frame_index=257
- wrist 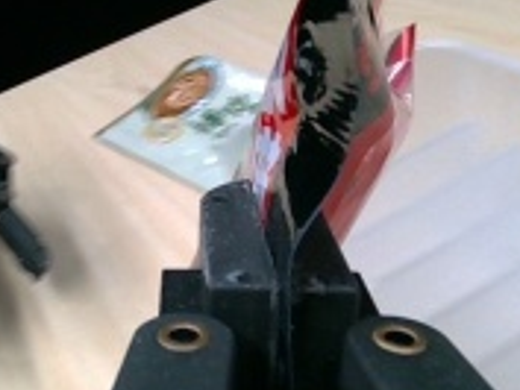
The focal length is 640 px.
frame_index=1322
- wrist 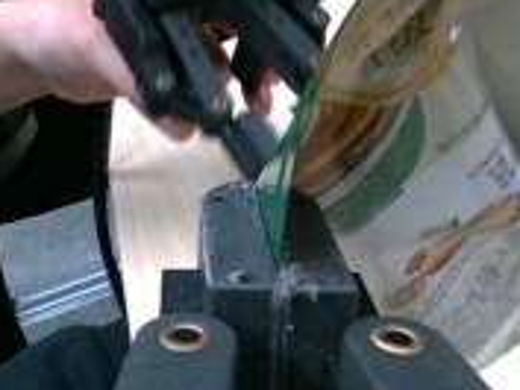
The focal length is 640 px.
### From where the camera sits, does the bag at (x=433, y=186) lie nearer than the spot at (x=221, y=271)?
No.

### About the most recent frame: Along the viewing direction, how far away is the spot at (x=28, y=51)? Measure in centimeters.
Roughly 31.9 centimetres from the viewpoint.

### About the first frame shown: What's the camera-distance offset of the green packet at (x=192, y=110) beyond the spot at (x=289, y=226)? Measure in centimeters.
Looks like 38.4 centimetres.

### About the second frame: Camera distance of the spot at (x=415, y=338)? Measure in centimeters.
Somewhere near 7.2 centimetres.

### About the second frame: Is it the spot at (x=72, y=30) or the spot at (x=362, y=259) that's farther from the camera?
The spot at (x=72, y=30), I'd say.

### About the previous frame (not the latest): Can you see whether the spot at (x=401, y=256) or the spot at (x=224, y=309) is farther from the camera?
It's the spot at (x=401, y=256).

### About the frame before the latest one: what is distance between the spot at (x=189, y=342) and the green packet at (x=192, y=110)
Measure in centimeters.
The distance is about 41.1 centimetres.

